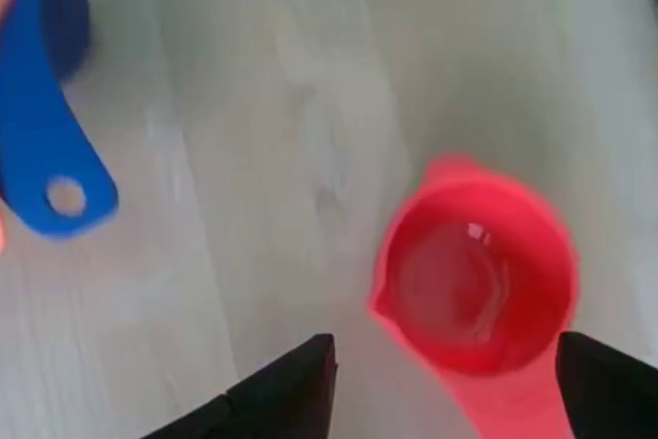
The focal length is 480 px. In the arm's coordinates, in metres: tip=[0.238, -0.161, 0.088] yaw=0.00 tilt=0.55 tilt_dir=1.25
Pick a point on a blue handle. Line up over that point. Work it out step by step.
Blue handle: pixel (37, 143)
Spot straight below the gripper: (399, 350)
Gap right in the picture ≈ -0.113 m
Gap up in the picture ≈ 0.061 m
Picture right, in the arm's axes = (cos(yaw), sin(yaw)) = (cos(0.00), sin(0.00)) = (1.000, 0.000)
Picture up, in the arm's axes = (-sin(yaw), cos(yaw)) = (0.000, 1.000)
Move = gap right · picture right + gap up · picture up = -0.113 · (1.000, 0.000) + 0.061 · (0.000, 1.000) = (-0.113, 0.061) m
New position = tip + move = (0.238, -0.161) + (-0.113, 0.061) = (0.125, -0.100) m
Distance to move = √((-0.113)² + 0.061²) = 0.128 m
Already lined up (within 0.02 m)? 0.128 ≥ 0.02, so no
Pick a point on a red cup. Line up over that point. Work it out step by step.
Red cup: pixel (473, 303)
Spot straight below the gripper: (399, 350)
Gap right in the picture ≈ 0.040 m
Gap up in the picture ≈ 0.020 m
Picture right, in the arm's axes = (cos(yaw), sin(yaw)) = (cos(0.00), sin(0.00)) = (1.000, 0.000)
Picture up, in the arm's axes = (-sin(yaw), cos(yaw)) = (0.000, 1.000)
Move = gap right · picture right + gap up · picture up = 0.040 · (1.000, 0.000) + 0.020 · (0.000, 1.000) = (0.040, 0.020) m
New position = tip + move = (0.238, -0.161) + (0.040, 0.020) = (0.278, -0.141) m
Distance to move = √(0.040² + 0.020²) = 0.045 m
Already lined up (within 0.02 m)? 0.045 ≥ 0.02, so no
